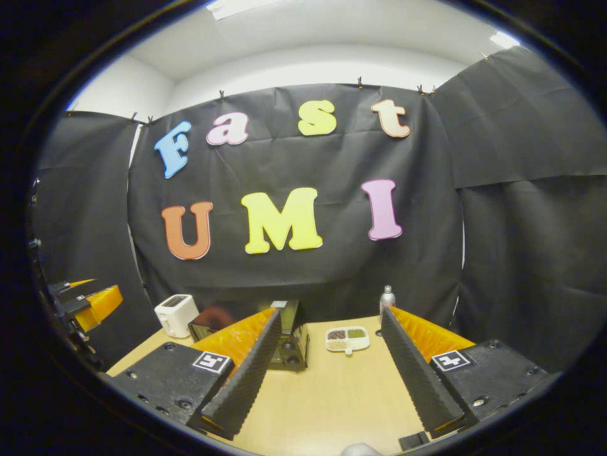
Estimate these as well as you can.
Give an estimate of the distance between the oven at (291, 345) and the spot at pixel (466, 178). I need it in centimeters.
101.8 centimeters
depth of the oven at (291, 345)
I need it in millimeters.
448 millimeters
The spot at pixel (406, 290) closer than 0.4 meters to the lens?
Nope
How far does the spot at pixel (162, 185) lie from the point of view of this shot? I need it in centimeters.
81.8 centimeters
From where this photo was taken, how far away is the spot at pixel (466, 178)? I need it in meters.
0.681 meters
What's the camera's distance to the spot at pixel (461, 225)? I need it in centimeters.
75.6 centimeters
